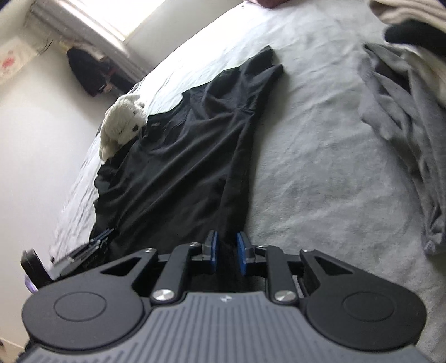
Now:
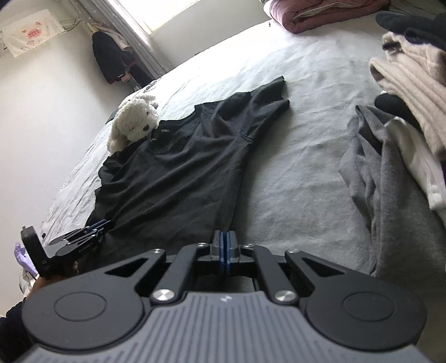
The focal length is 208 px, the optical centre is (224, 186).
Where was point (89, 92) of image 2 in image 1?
[74, 109]
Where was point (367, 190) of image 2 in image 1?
[404, 127]
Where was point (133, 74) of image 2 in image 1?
[114, 82]
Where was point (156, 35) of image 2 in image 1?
[131, 40]
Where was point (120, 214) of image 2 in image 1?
[122, 220]
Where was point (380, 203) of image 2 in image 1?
[427, 136]
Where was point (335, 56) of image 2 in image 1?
[319, 18]
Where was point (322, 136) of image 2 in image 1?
[328, 92]
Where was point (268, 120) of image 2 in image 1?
[265, 87]
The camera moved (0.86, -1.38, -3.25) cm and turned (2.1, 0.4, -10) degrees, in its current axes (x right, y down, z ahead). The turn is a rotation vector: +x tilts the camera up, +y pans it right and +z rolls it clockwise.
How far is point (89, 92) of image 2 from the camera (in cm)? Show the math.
In image 1: (74, 109)
Lens distortion: too large to triangulate
Depth ≈ 191.3 cm
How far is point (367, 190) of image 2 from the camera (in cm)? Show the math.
In image 1: (404, 127)
Lens distortion: too large to triangulate
Depth ≈ 11.2 cm
